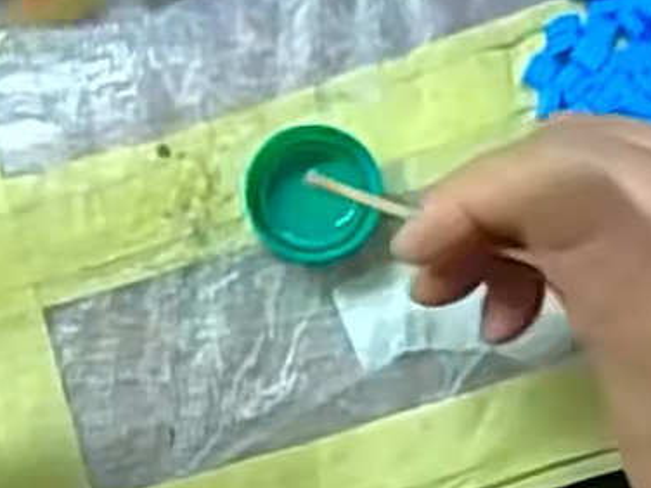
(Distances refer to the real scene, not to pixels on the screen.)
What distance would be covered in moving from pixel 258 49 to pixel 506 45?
63 mm

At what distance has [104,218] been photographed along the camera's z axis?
12.54 inches

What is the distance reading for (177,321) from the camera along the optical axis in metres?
0.318

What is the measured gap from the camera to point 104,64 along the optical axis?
32.2cm

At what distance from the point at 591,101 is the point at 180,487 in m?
0.138

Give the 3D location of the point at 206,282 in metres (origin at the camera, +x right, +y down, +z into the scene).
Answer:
(-0.029, 0.010, 0.320)

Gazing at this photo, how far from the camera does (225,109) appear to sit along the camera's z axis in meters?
0.323

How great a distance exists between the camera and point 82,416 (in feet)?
1.031

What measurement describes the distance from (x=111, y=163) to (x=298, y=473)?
0.089 meters

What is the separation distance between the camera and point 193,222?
1.053ft

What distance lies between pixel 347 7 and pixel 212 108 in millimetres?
43

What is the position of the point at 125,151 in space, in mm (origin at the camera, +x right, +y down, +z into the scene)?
(-49, -23, 320)

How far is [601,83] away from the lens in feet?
1.076

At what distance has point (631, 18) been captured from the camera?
0.330 metres

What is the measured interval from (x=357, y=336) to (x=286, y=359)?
18mm

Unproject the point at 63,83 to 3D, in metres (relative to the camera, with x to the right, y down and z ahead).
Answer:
(-0.065, -0.040, 0.321)

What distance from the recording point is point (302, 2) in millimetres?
329
